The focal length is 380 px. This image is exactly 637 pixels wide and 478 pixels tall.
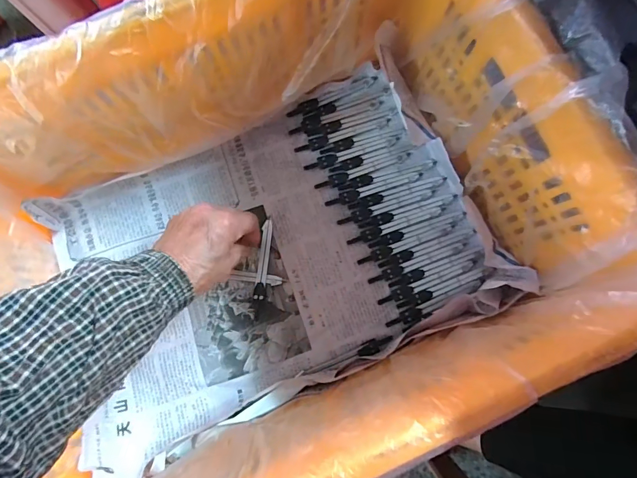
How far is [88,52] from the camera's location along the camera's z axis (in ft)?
0.84

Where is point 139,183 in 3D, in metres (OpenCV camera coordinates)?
(-0.207, -0.064, 0.440)

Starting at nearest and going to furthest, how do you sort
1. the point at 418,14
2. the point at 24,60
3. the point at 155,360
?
the point at 24,60 → the point at 418,14 → the point at 155,360

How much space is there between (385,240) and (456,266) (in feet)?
0.27

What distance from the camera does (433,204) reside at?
43.7 cm

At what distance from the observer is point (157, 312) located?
0.912 feet

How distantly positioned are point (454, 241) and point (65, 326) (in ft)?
1.22

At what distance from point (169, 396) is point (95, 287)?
0.20 m

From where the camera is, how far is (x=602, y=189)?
9.83 inches

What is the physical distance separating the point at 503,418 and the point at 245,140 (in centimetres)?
37.6

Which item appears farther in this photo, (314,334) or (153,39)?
(314,334)

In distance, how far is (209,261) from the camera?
316 mm

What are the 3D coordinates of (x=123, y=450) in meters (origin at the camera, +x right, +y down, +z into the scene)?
(-0.187, 0.203, 0.363)

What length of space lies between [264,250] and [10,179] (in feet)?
0.82

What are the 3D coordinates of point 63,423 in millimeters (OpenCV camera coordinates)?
(-162, 117, 240)

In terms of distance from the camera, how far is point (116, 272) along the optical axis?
0.855 ft

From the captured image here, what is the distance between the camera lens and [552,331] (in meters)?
0.26

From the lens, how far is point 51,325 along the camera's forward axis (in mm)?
241

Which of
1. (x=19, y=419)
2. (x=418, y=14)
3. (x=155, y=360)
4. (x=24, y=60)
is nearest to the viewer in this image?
(x=19, y=419)

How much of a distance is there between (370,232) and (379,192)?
4.8cm

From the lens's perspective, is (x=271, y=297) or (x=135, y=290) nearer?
(x=135, y=290)

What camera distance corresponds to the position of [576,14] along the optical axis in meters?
0.25
